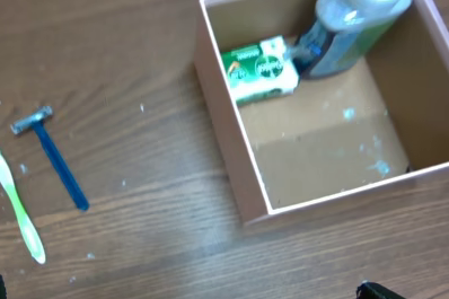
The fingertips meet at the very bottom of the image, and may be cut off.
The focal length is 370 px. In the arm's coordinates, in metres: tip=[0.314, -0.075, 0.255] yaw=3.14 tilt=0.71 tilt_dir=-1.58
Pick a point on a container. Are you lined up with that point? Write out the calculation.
Container: pixel (375, 125)
Going straight down, the gripper lands at: (173, 270)
Error right in the image ≈ 0.209 m
Error up in the image ≈ 0.147 m
Image right, in the arm's axes = (cos(yaw), sin(yaw)) = (cos(3.14), sin(3.14)) = (-1.000, 0.002)
Image up, in the arm's axes = (-sin(yaw), cos(yaw)) = (-0.002, -1.000)
Move = error right × image right + error up × image up = 0.209 × (-1.000, 0.002) + 0.147 × (-0.002, -1.000) = (-0.209, -0.147) m
Target = tip + move = (0.314, -0.075) + (-0.209, -0.147) = (0.105, -0.222) m
Length of the move = √((-0.209)² + (-0.147)²) = 0.256 m
Lined up (within 0.02 m)? 0.256 ≥ 0.02, so no
